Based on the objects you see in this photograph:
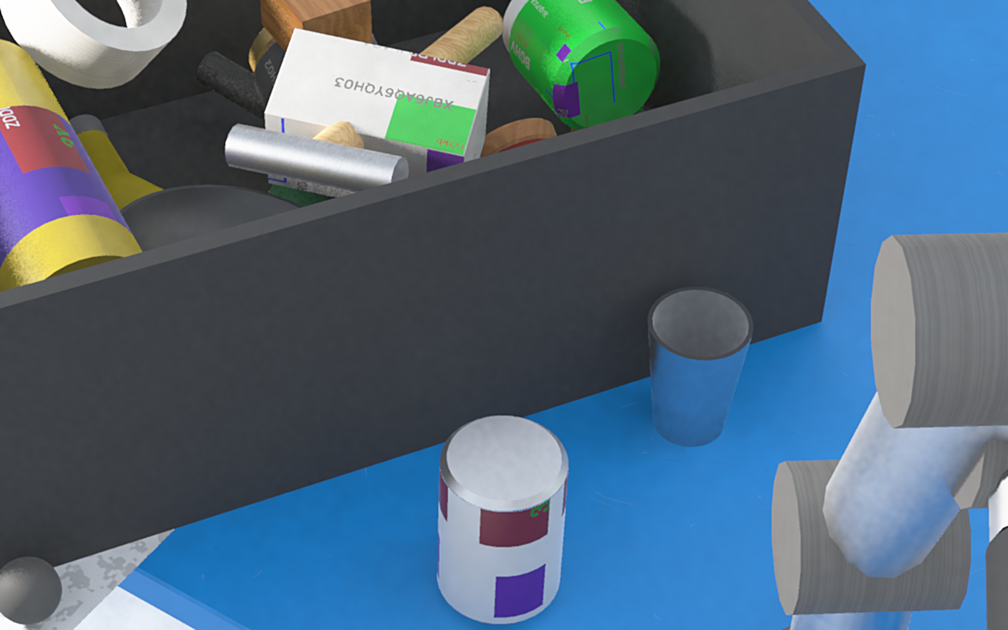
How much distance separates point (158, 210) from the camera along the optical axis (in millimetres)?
1552

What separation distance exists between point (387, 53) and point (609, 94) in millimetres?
190

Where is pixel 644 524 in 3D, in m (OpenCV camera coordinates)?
(0.087, 0.130, 1.506)

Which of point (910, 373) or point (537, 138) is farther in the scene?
point (537, 138)

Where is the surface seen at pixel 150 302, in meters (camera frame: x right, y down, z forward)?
(-0.197, -0.007, 1.355)

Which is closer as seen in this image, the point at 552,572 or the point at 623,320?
the point at 552,572

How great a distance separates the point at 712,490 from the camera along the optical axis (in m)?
1.53

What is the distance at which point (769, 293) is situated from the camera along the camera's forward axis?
1596 mm

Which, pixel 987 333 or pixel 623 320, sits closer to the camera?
pixel 987 333

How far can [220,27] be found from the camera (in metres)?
1.75

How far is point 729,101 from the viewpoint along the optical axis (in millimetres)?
1458

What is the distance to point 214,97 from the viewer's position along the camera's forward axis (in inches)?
70.32

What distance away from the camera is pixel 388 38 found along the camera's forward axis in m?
1.83

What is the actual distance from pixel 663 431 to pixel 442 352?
0.529 ft

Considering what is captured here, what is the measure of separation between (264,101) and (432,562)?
36.0 cm

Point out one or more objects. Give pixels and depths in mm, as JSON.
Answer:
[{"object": "ball", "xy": [29, 591], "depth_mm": 1407}, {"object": "can", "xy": [501, 519], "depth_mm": 1375}]

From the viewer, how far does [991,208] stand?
173.1 centimetres

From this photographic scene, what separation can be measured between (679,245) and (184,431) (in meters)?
0.33
